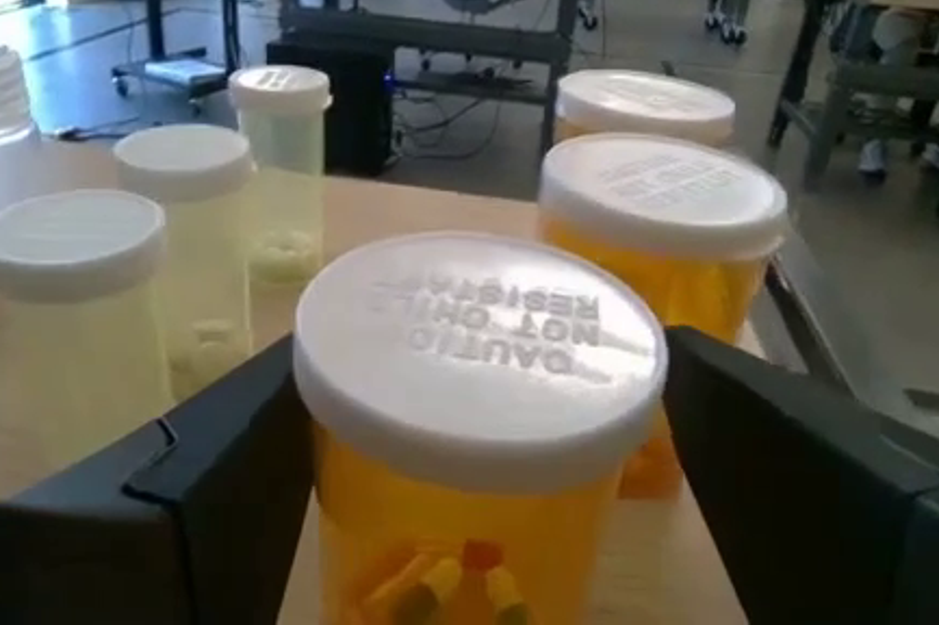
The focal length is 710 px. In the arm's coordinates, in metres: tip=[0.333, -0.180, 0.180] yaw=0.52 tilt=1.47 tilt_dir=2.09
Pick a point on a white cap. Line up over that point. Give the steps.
White cap: at (478, 365)
Going straight down, the gripper lands at: (505, 356)
Offset right in the picture ≈ -0.006 m
Offset up in the picture ≈ -0.025 m
Picture right, in the arm's axes = (cos(yaw), sin(yaw)) = (cos(0.52), sin(0.52)) = (0.868, 0.497)
Picture up, in the arm's axes = (-sin(yaw), cos(yaw)) = (-0.497, 0.868)
Move = offset right × picture right + offset up × picture up = -0.006 × (0.868, 0.497) + (-0.025) × (-0.497, 0.868) = (0.007, -0.025) m
New position = tip + move = (0.333, -0.180) + (0.007, -0.025) = (0.340, -0.205) m
Distance to move = √(0.007² + (-0.025)²) = 0.026 m
Already lined up (within 0.02 m)? 0.026 ≥ 0.02, so no
